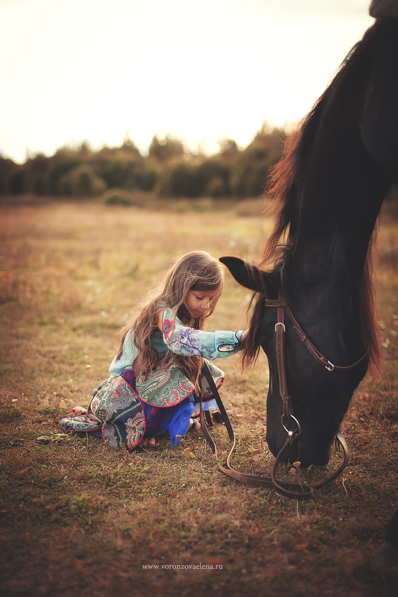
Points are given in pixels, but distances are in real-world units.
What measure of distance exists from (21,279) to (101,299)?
7.06ft

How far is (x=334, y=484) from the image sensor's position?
2.24 metres

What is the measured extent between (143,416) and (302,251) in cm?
160

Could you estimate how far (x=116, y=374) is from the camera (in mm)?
2801

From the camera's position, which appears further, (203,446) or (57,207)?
(57,207)

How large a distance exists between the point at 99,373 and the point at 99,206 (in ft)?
78.7

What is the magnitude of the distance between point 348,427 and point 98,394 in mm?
2108

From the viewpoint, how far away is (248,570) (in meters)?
1.61

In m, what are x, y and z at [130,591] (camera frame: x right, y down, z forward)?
(-0.28, 1.22, 1.49)

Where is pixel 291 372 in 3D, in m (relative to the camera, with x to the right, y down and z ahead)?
(0.50, 0.40, 1.93)

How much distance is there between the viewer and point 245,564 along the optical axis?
164 cm

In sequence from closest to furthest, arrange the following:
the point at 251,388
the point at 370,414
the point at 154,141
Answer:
1. the point at 370,414
2. the point at 251,388
3. the point at 154,141

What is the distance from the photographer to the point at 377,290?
7.72ft

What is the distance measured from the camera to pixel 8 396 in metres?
3.47

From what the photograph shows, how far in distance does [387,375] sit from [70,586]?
3779 mm

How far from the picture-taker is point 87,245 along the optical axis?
11.9m

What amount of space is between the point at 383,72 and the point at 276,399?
1703 mm

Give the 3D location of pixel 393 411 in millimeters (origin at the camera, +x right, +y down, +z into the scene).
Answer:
(1766, 1030, 3250)

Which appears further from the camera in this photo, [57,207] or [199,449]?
[57,207]

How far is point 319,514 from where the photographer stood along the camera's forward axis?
6.44 ft

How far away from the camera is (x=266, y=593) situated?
4.84 ft

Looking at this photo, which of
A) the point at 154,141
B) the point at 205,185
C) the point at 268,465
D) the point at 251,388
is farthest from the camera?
the point at 154,141

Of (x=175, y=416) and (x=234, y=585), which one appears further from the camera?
(x=175, y=416)
